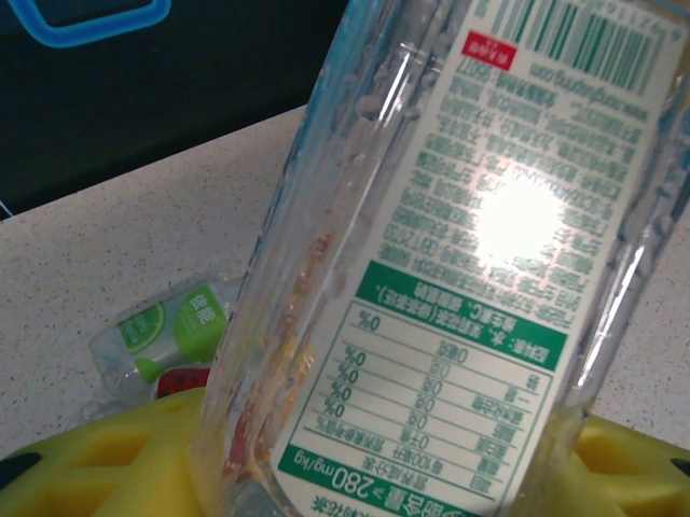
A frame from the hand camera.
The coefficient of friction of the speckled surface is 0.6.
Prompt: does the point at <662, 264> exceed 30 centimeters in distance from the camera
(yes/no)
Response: yes

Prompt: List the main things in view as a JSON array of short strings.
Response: ["large clear plastic bottle with a white-and-green label", "smaller-looking clear bottle with a green label", "red object", "yellow gripper fingers", "pale speckled surface", "dark area with a blue outline"]

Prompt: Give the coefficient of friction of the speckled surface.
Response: 0.6

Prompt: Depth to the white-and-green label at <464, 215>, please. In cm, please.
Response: 5.3 centimeters

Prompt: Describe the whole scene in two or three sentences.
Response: A clear plastic bottle with a white-and-green label, printed upside down in Chinese, is held up close to the camera between yellow gripper fingers. Behind it, another clear bottle with a green label and something red rest on a pale speckled surface. A dark area with a bright blue curved outline fills the top left.

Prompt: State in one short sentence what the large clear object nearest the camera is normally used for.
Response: It is normally used to hold a drink.

